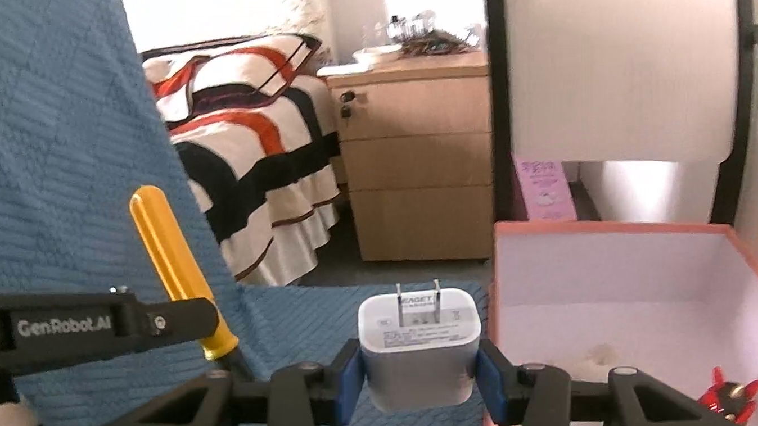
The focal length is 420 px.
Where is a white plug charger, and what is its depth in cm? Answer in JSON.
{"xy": [419, 345], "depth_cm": 11.5}
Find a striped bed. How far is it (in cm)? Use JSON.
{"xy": [253, 126], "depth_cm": 80.4}
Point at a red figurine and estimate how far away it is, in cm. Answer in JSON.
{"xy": [729, 398], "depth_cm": 26.8}
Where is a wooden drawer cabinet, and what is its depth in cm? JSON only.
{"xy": [422, 171], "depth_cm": 110.9}
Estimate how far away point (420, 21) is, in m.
1.268
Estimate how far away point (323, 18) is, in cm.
126.0
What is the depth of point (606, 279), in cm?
47.3
